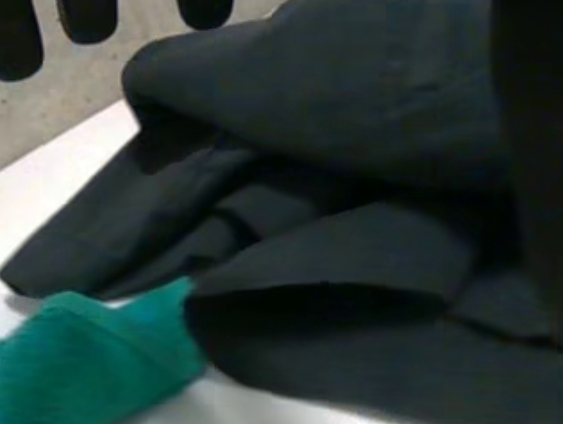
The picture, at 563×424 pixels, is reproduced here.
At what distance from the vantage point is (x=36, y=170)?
560mm

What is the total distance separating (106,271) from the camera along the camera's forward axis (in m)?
0.303

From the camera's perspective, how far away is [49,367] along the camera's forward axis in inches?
8.22

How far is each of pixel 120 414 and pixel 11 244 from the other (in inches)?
9.74

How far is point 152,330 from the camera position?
234 millimetres

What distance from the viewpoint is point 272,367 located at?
22.5cm

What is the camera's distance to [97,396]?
0.710ft

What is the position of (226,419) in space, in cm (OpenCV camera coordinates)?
(-1.8, 6.7, 22.1)

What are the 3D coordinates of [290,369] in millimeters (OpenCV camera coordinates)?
(3, 50, 222)

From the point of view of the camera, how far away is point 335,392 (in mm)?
210

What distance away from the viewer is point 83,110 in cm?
64.5

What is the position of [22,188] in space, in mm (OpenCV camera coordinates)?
(-203, -18, 535)

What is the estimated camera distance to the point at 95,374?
216 millimetres
